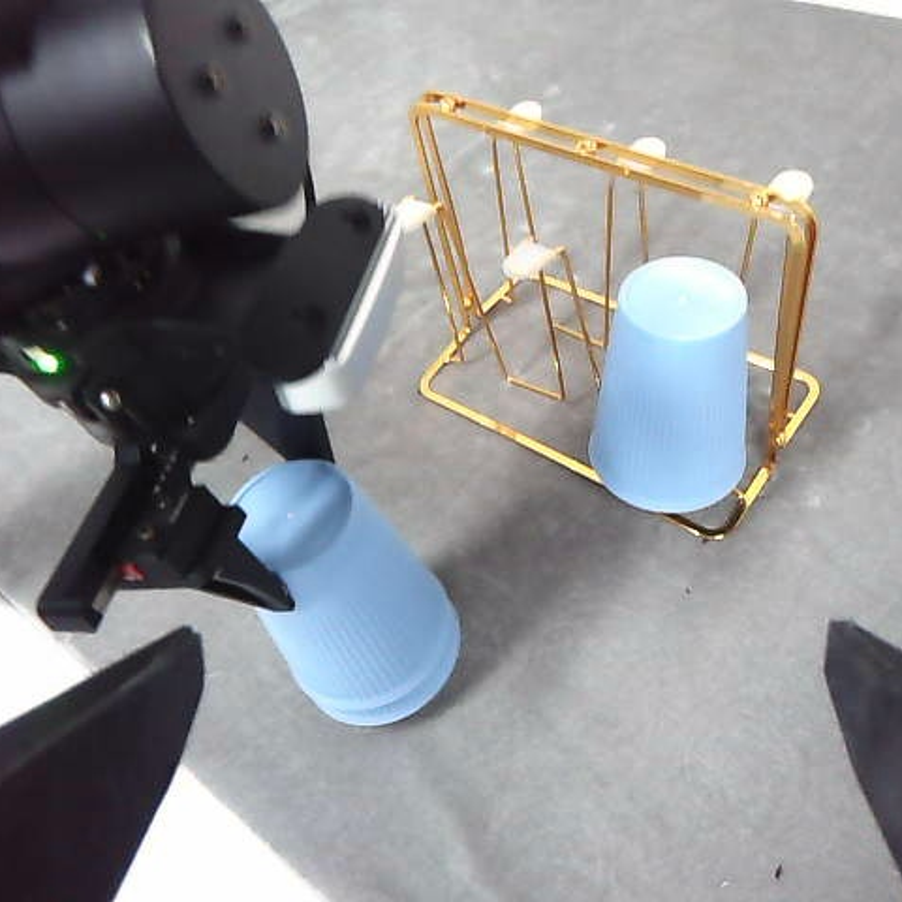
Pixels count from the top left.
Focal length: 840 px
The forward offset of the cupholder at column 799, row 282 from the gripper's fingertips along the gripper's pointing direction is 272 millimetres.
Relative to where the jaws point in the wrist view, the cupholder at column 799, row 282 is 5 millimetres up.
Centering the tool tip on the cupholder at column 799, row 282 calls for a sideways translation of 126 millimetres right.
